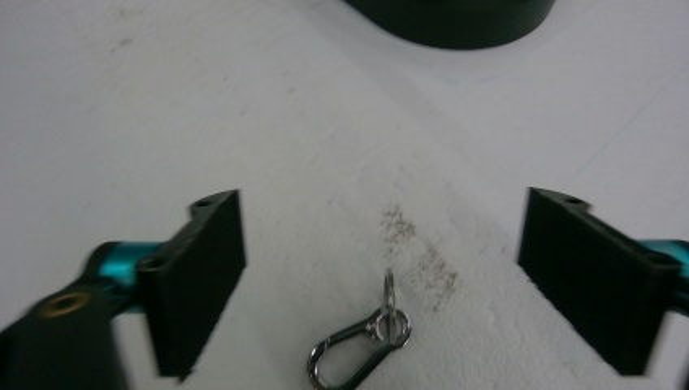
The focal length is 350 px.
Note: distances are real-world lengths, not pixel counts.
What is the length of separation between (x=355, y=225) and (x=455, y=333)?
0.067 metres

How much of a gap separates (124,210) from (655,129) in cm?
29.5

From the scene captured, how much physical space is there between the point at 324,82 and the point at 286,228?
99mm

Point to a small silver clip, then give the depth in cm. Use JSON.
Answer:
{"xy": [358, 343], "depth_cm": 15.2}

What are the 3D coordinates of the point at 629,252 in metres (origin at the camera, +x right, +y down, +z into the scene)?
(0.055, 0.011, 0.067)

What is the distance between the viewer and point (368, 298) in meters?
0.160

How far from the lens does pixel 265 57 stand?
231 mm

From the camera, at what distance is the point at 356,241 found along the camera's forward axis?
0.172 m

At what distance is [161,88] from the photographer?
8.70 inches

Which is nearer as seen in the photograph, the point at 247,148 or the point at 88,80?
the point at 247,148

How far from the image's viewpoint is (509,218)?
0.176 metres

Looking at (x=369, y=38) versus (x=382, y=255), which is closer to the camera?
(x=382, y=255)

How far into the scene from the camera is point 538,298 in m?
0.158

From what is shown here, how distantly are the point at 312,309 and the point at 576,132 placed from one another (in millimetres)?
175

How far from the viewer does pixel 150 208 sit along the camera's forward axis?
183 millimetres

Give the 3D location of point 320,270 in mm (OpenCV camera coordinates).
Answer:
(-11, 35, 166)

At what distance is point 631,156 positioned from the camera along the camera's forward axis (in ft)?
0.624

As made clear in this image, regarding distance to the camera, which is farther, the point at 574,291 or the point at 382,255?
the point at 382,255
